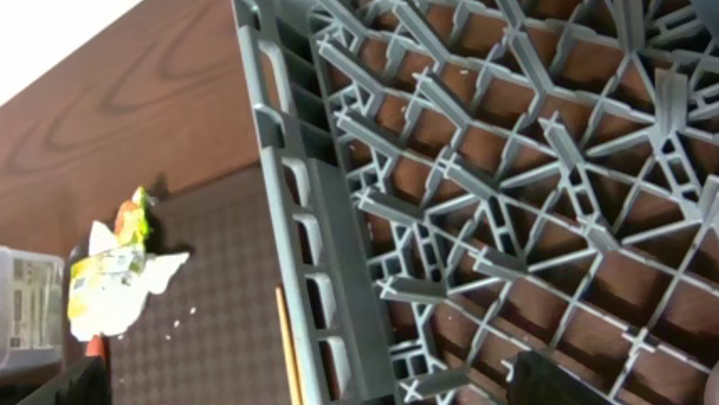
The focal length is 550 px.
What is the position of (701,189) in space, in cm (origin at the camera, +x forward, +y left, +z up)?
(30.1, -18.0, 0.7)

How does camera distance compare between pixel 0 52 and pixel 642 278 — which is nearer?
pixel 642 278

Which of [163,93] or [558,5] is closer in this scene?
[558,5]

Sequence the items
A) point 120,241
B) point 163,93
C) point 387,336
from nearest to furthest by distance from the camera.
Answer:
point 387,336
point 120,241
point 163,93

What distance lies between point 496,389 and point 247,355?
19.9 centimetres

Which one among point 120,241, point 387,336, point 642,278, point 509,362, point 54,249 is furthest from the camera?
point 54,249

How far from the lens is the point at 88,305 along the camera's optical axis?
1.642 ft

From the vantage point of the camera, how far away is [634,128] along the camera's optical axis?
32.5cm

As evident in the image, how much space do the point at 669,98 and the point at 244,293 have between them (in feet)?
1.073

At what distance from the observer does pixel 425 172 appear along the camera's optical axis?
1.274 feet

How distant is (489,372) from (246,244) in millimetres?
221

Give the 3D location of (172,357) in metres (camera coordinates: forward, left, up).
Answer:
(0.475, 0.167, -0.138)

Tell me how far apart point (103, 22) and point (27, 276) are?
30.3 centimetres

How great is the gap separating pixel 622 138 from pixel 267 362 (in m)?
0.294

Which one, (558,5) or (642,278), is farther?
(558,5)

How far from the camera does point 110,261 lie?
502 millimetres

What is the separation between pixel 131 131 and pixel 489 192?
15.53 inches

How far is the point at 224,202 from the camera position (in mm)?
477

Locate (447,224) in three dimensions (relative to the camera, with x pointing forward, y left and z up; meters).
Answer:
(0.369, -0.058, -0.015)

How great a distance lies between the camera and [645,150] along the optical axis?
32.1 cm

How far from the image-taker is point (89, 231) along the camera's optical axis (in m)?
0.567

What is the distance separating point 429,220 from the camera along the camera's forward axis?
371 mm

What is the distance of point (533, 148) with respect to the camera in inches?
13.83
